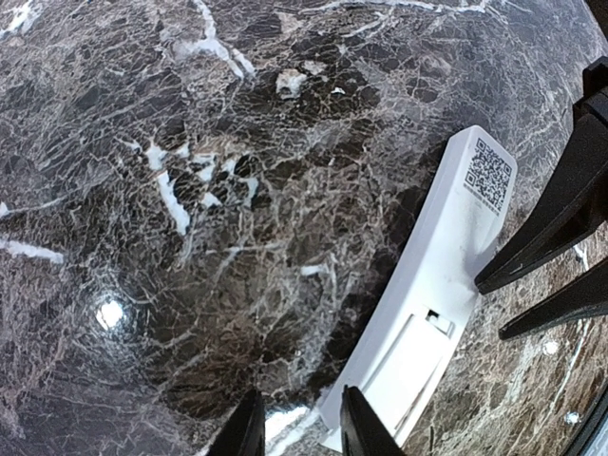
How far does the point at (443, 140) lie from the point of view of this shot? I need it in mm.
150 millimetres
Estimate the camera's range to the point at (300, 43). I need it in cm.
13.9 centimetres
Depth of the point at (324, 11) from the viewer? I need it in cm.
14.3 centimetres
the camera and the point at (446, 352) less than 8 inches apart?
yes
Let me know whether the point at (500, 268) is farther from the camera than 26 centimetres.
no
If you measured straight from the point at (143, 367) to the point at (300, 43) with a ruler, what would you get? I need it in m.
0.159 metres
